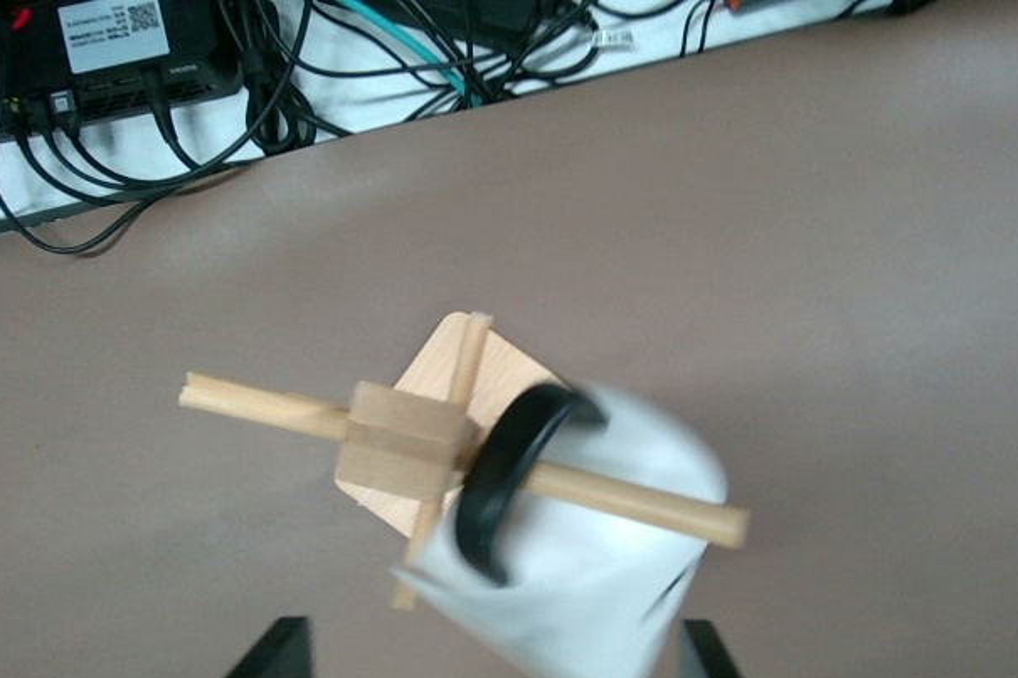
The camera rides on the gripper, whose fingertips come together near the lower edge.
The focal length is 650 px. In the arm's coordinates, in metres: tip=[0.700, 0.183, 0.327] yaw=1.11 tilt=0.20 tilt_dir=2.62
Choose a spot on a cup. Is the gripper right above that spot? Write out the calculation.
Cup: at (584, 589)
Spot straight below the gripper: (504, 615)
Error right in the picture ≈ 0.026 m
Error up in the picture ≈ 0.009 m
Picture right, in the arm's axes = (cos(yaw), sin(yaw)) = (cos(1.11), sin(1.11)) = (0.445, 0.896)
Picture up, in the arm's axes = (-sin(yaw), cos(yaw)) = (-0.896, 0.445)
Move = error right * picture right + error up * picture up = 0.026 * (0.445, 0.896) + 0.009 * (-0.896, 0.445) = (0.004, 0.027) m
Goal = tip + move = (0.700, 0.183) + (0.004, 0.027) = (0.704, 0.210) m
Distance to move = sqrt(0.004^2 + 0.027^2) = 0.027 m
Lined up (within 0.02 m)? 0.027 >= 0.02, so no
